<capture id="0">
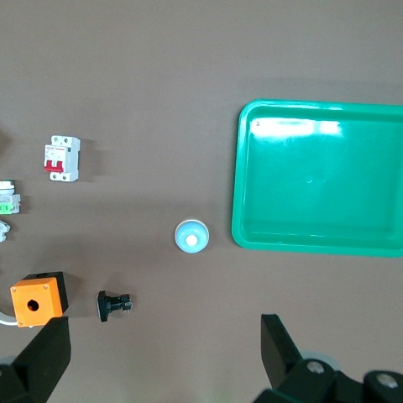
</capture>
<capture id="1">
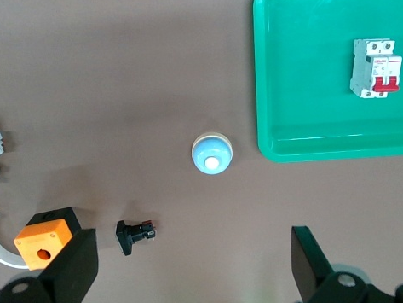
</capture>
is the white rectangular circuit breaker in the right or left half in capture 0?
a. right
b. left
b. left
